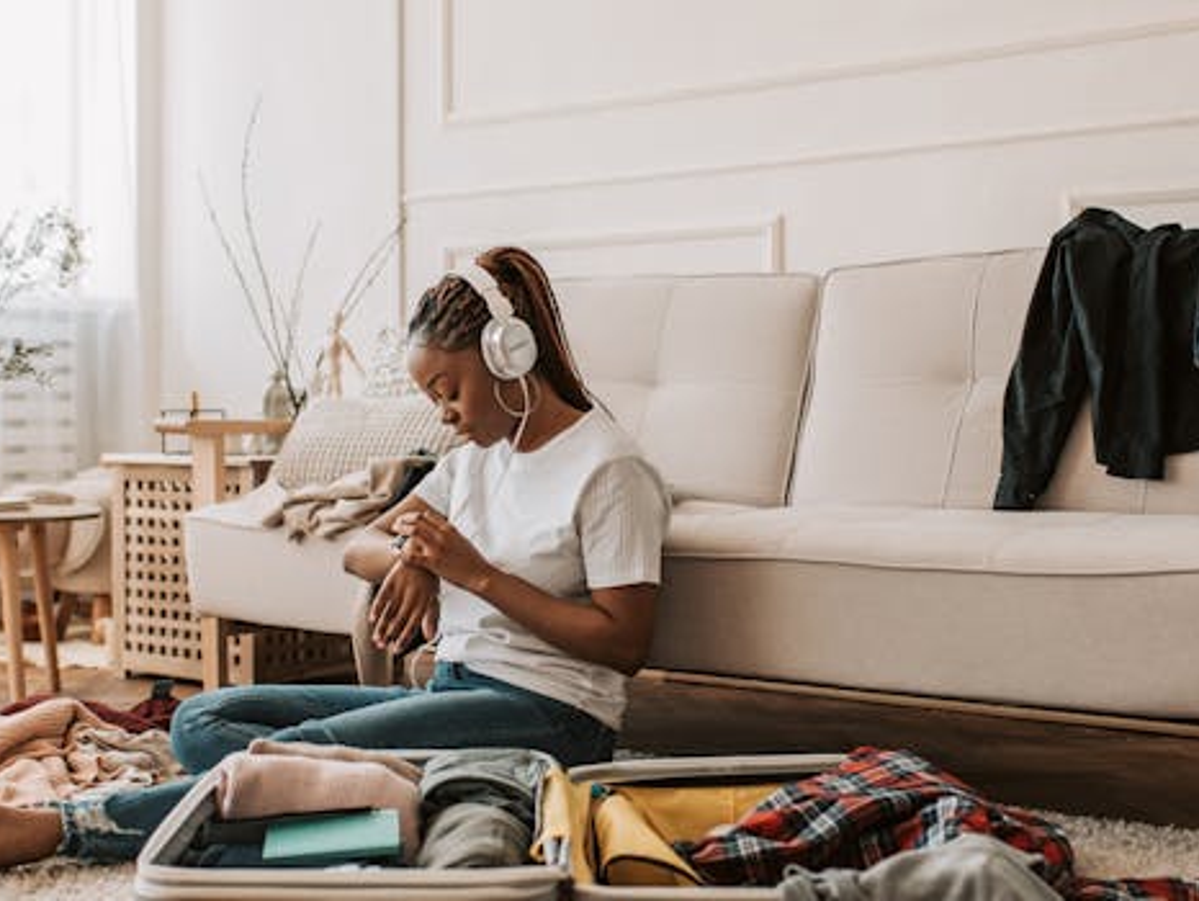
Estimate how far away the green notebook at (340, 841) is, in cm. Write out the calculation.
Edges: (262, 841), (402, 835)
True size ~ 13.5 cm
Size in pixels = sqrt((402 - 262)**2 + (841 - 835)**2) = 140 px
Focal length ~ 1730 px
Distance = focal length * true size / size in pixels = 1730 * 13.5 / 140 = 166.8 cm
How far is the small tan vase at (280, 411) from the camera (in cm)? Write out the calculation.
Edges: (276, 371), (276, 449)
True size ~ 18.9 cm
Size in pixels = 449 - 371 = 78 px
Distance = focal length * true size / size in pixels = 1730 * 18.9 / 78 = 419.2 cm
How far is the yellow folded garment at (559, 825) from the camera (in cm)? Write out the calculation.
Edges: (562, 768), (565, 873)
True size ~ 10.1 cm
Size in pixels = sqrt((565 - 562)**2 + (873 - 768)**2) = 105 px
Distance = focal length * true size / size in pixels = 1730 * 10.1 / 105 = 166.4 cm
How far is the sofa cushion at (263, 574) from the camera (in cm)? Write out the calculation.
Edges: (185, 562), (367, 585)
True size ~ 33.2 cm
Size in pixels = sqrt((367 - 185)**2 + (585 - 562)**2) = 183 px
Distance = focal length * true size / size in pixels = 1730 * 33.2 / 183 = 313.9 cm
